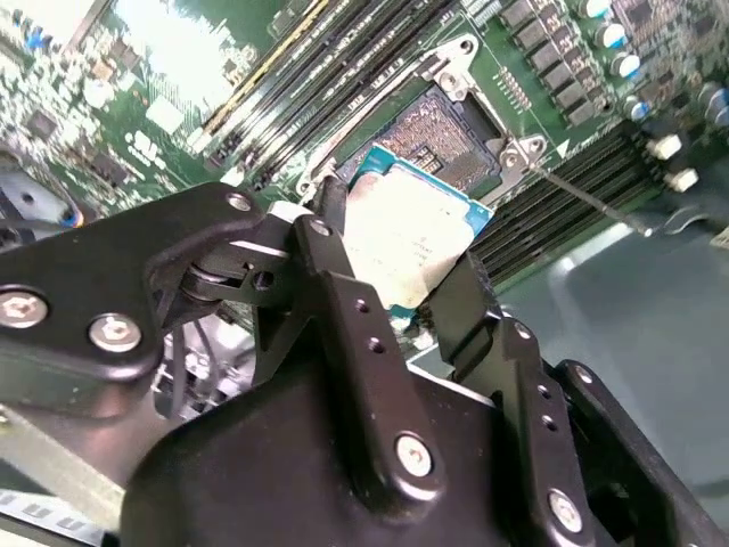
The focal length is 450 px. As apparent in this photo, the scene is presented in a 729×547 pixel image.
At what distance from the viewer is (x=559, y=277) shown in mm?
236

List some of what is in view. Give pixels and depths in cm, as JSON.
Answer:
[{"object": "cpu", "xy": [412, 235], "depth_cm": 14.8}, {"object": "open square metal-framed motherboard socket", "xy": [450, 131], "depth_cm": 19.9}]

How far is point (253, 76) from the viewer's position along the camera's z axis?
18.7 centimetres

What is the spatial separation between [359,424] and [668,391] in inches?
5.96

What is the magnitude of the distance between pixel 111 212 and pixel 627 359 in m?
0.25

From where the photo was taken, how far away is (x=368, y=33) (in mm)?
178

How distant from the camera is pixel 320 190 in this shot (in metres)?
0.14

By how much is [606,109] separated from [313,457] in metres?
0.20

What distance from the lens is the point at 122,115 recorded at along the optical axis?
7.83 inches

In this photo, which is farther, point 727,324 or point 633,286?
point 633,286

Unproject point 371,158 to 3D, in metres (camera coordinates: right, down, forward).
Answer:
(0.003, -0.034, 0.138)

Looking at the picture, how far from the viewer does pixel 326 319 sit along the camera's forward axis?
85 millimetres

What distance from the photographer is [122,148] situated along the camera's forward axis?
20.7 cm

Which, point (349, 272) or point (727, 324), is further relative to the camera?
point (727, 324)

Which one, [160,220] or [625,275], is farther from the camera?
[625,275]

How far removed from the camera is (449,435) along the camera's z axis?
0.08 meters

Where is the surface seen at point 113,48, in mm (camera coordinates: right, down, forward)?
(-102, -90, 182)
